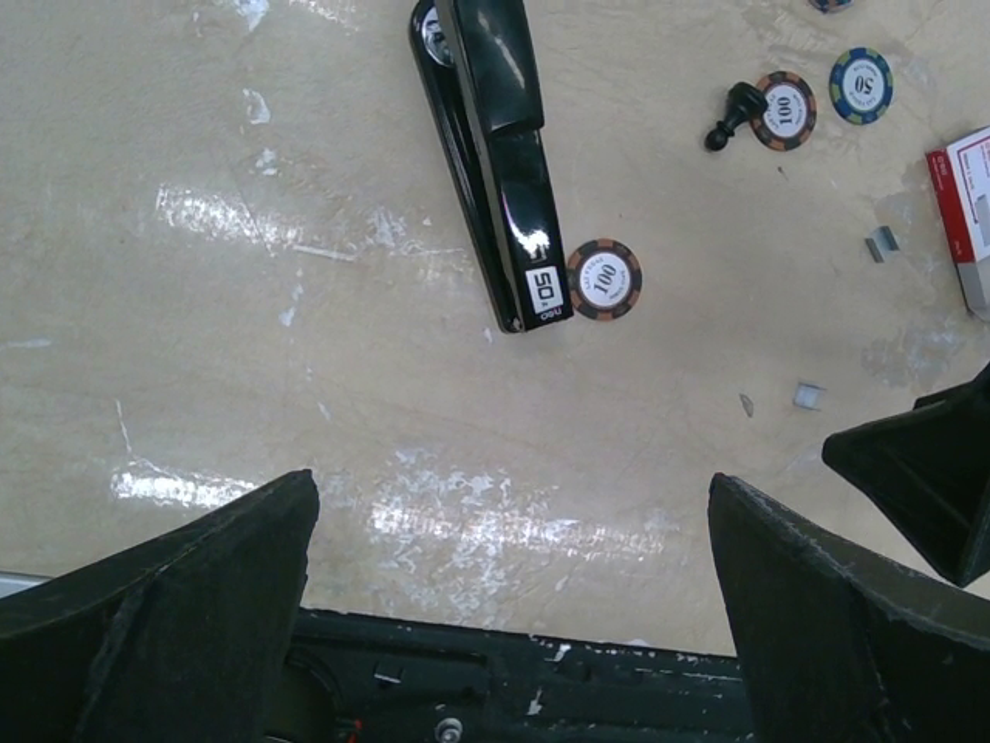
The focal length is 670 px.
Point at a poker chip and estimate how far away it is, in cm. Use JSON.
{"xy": [604, 267], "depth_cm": 32.5}
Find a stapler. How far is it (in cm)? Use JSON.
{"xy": [472, 45], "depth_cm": 23.6}
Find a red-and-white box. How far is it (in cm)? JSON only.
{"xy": [969, 166], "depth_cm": 36.7}
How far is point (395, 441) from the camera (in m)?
0.309
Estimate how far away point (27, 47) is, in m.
0.252
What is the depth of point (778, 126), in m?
0.343
